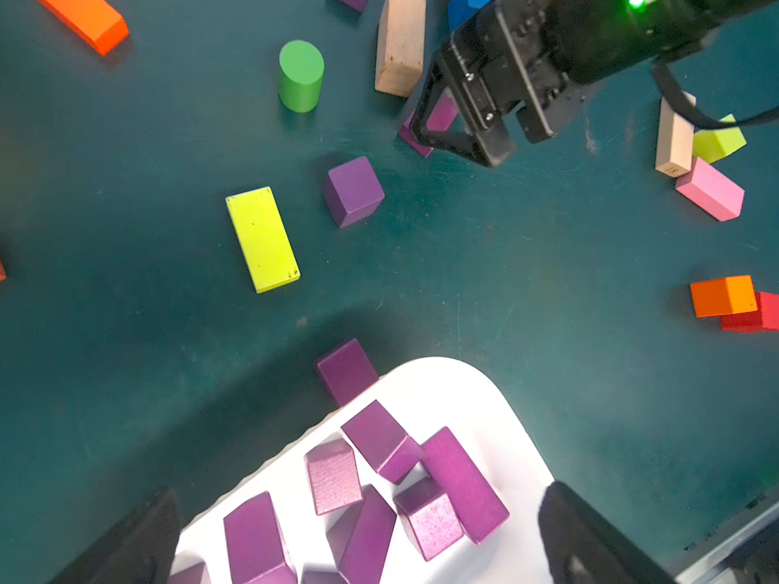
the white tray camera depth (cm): 23
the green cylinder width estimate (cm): 3
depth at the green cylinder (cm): 24
